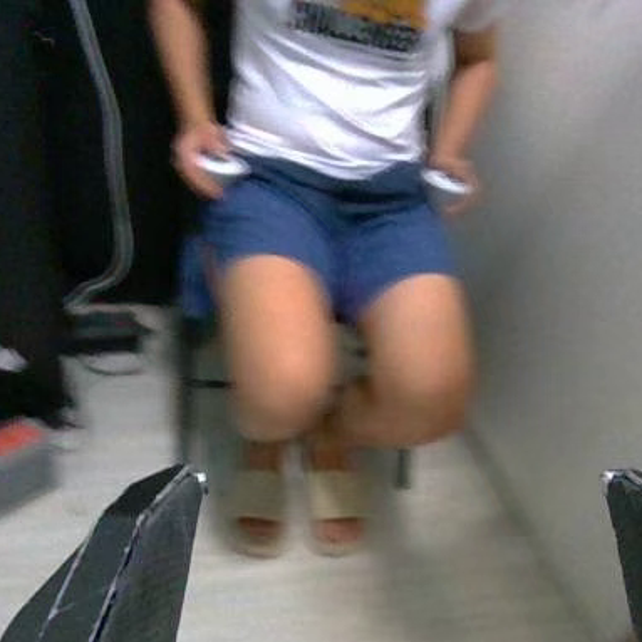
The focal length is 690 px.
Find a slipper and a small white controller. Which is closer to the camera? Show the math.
Slipper: pixel (258, 498), depth ≈ 109.7 cm
Small white controller: pixel (225, 168), depth ≈ 91.0 cm
Depths: 91.0 < 109.7
Answer: small white controller
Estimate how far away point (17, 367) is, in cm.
110.2
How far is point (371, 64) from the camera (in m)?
0.877
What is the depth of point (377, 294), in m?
0.877
